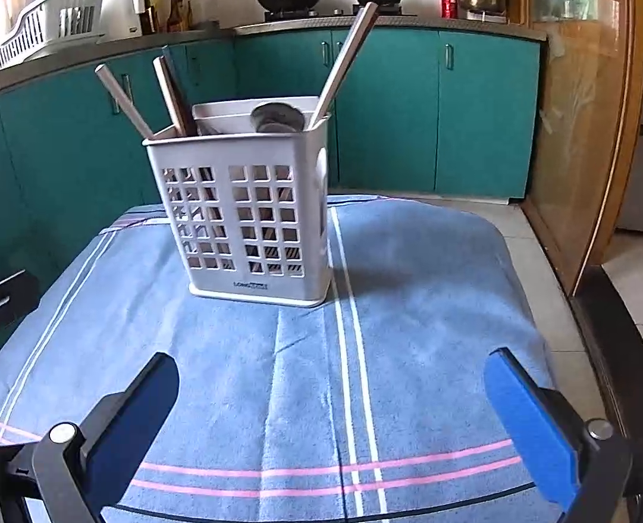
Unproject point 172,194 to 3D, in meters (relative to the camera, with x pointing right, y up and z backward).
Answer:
(-0.122, 0.054, -0.279)

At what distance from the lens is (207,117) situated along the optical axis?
30.6 centimetres

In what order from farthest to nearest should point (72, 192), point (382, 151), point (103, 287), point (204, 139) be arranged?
point (382, 151) → point (72, 192) → point (103, 287) → point (204, 139)

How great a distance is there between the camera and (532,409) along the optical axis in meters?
0.075

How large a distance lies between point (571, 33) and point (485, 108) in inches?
19.43

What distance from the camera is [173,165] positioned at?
0.853 feet

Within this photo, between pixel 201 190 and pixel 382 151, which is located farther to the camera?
pixel 382 151

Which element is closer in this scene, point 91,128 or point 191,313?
point 191,313

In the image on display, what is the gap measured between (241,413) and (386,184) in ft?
4.723

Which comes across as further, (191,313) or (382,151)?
(382,151)

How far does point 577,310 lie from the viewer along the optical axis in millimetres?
914

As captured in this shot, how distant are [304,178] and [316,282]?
0.317 feet

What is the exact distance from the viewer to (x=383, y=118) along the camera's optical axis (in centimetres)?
139.3

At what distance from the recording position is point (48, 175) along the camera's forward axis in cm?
60.4

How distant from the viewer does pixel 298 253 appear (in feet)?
0.965

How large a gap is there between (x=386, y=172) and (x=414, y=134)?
0.209m

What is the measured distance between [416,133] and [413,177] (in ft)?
0.658

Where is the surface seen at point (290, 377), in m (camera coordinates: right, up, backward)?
(-0.023, -0.085, -0.260)

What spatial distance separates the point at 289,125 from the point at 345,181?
138.8 cm

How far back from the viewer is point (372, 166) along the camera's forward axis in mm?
1528

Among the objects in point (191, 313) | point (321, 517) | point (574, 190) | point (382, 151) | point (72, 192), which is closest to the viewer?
point (321, 517)

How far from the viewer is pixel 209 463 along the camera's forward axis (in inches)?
7.97

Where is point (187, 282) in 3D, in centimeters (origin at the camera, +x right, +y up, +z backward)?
(-13.8, -2.3, -35.9)
